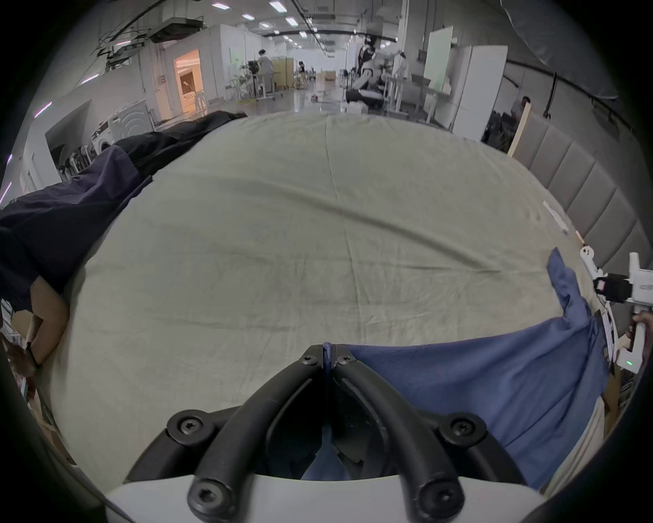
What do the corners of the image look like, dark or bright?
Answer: Dark, nearly black
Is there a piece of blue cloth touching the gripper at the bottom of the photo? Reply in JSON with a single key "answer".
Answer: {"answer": "yes"}
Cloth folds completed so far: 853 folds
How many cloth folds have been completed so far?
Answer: 853 folds
What's the camera depth reading for the blue shirt at [476, 381]?
Answer: ~11.6 cm
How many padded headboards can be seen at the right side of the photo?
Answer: There is one padded headboard.
